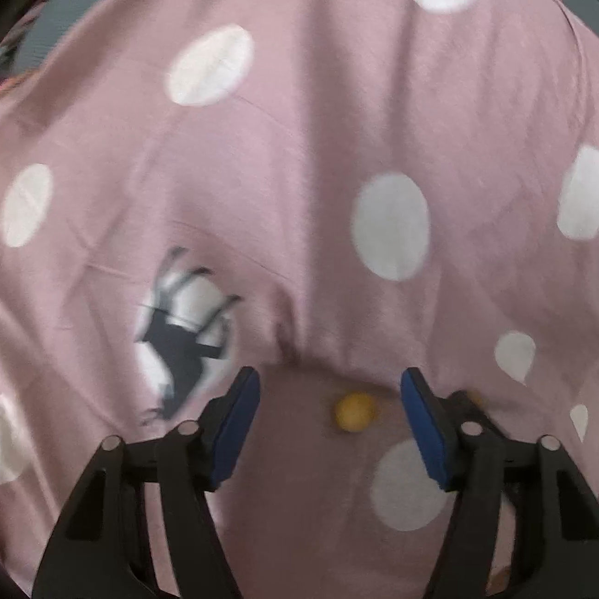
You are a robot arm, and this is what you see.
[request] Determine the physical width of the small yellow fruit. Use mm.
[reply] 29
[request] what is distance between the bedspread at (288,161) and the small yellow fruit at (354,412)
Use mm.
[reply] 150
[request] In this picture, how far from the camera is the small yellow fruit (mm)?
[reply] 163
